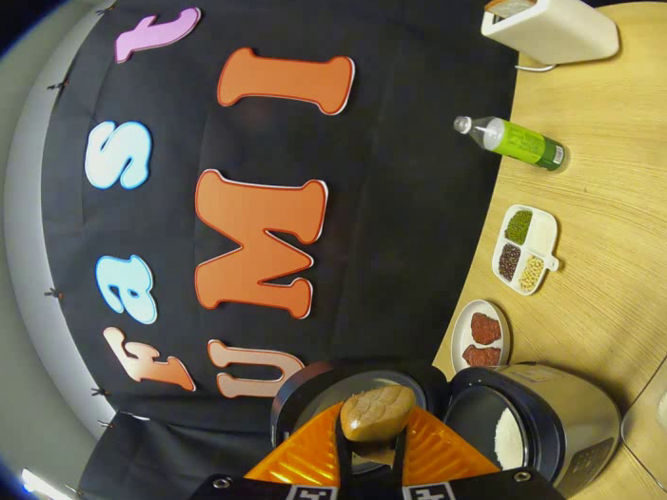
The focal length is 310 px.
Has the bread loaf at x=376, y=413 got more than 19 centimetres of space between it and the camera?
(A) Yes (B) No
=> B
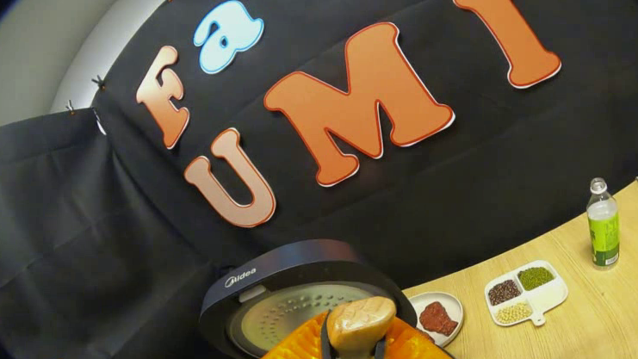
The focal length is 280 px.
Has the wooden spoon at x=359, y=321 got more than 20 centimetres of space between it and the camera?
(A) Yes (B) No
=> B
